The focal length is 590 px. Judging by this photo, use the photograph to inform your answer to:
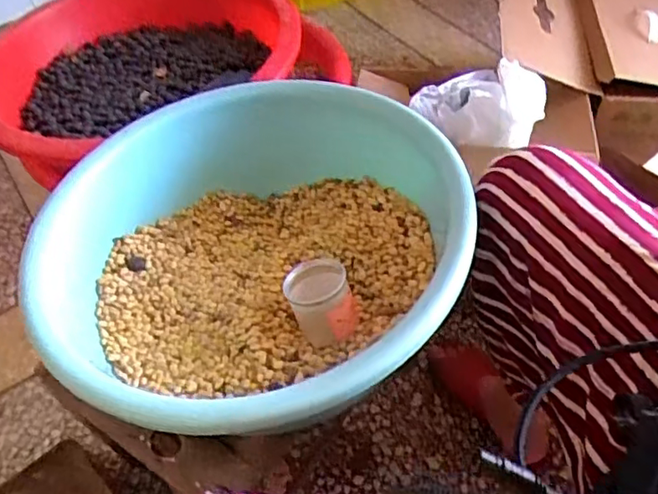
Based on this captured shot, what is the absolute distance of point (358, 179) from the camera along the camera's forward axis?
66.7 centimetres

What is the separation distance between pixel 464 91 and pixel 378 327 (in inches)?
21.33

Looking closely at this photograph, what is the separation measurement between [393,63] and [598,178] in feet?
4.160

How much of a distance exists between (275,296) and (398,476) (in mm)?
397

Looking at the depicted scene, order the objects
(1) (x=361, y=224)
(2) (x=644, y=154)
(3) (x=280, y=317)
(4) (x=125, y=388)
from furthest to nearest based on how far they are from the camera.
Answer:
(2) (x=644, y=154)
(1) (x=361, y=224)
(3) (x=280, y=317)
(4) (x=125, y=388)

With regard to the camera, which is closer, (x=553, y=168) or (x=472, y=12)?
(x=553, y=168)

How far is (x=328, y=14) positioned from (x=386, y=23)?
0.556ft

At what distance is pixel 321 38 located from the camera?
1.104 metres

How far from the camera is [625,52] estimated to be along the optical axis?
1009mm

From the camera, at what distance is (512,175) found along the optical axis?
500 mm

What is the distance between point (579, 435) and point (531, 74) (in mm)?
561

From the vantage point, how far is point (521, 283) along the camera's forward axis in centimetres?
50.1

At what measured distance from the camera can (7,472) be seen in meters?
0.859

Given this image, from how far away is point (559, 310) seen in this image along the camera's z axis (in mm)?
477

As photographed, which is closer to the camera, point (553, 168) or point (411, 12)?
point (553, 168)

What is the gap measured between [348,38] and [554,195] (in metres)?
1.348

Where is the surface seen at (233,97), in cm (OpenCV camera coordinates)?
(-10.3, -16.2, 63.8)

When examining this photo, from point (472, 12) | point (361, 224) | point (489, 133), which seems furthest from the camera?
point (472, 12)

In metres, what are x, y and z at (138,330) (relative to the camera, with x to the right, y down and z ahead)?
(-0.181, 0.079, 0.561)

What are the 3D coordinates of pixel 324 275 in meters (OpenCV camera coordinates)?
(-0.004, 0.025, 0.528)

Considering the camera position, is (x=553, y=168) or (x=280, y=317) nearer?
(x=553, y=168)

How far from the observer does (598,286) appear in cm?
44.8

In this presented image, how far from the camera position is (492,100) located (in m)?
0.923
